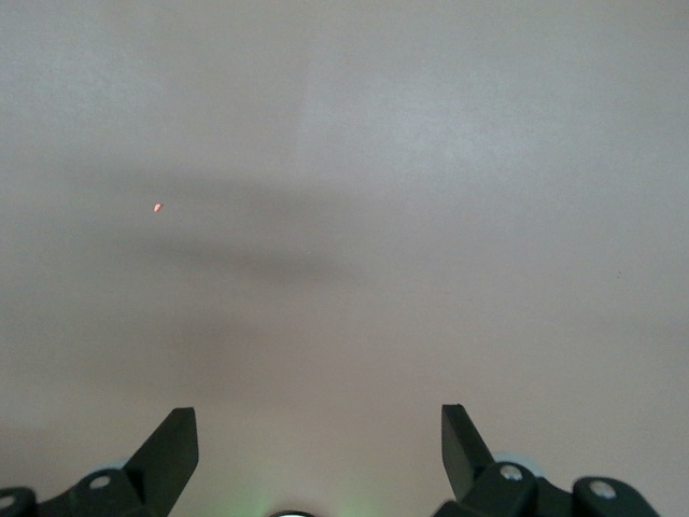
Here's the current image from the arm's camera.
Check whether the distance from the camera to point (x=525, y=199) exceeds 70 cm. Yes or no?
No

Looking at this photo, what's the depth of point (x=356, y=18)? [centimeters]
51 cm

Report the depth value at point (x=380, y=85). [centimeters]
53 cm

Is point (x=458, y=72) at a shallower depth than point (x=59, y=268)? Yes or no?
Yes

